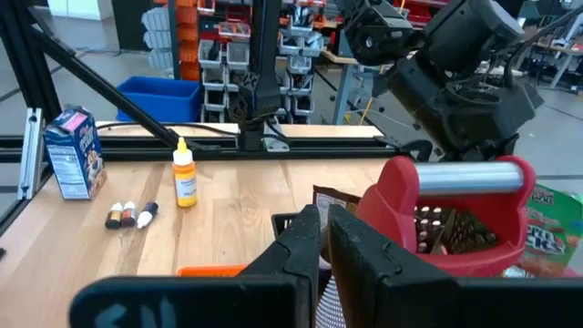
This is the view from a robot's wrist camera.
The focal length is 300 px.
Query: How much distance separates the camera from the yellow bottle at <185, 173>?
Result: 452 mm
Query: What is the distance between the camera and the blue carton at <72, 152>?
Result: 422 mm
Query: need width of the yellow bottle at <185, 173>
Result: 35 mm
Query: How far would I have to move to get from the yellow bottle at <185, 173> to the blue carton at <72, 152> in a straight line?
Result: 160 mm
